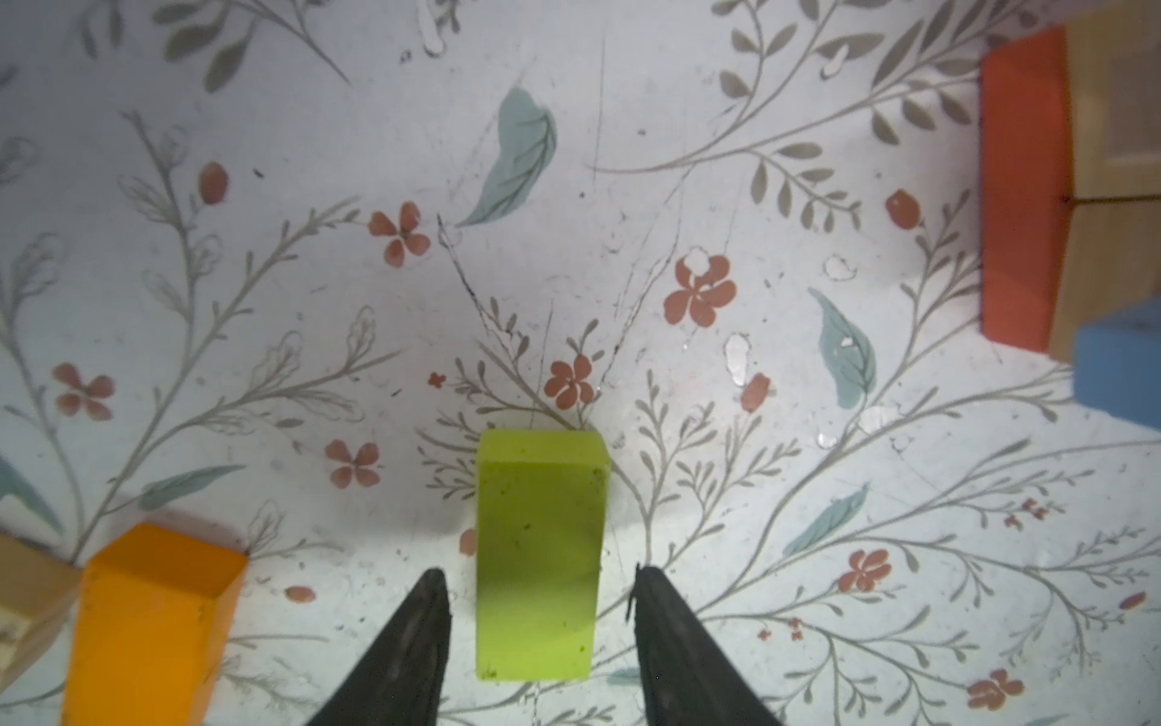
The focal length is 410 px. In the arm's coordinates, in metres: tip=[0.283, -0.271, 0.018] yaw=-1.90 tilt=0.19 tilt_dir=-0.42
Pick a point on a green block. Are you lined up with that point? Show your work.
Green block: pixel (540, 503)
Going straight down, the gripper lands at: (543, 589)
Error right in the picture: about -0.001 m
Error up in the picture: about 0.022 m
Picture right, in the arm's axes = (cos(yaw), sin(yaw)) = (cos(-1.90), sin(-1.90)) = (-0.323, -0.946)
Picture up, in the arm's axes = (-sin(yaw), cos(yaw)) = (0.946, -0.323)
Move = error right * picture right + error up * picture up = -0.001 * (-0.323, -0.946) + 0.022 * (0.946, -0.323) = (0.021, -0.006) m
New position = tip + move = (0.283, -0.271) + (0.021, -0.006) = (0.304, -0.277) m
Length of the move = sqrt(0.021^2 + (-0.006)^2) = 0.022 m
Lined up (within 0.02 m)? 0.022 >= 0.02, so no
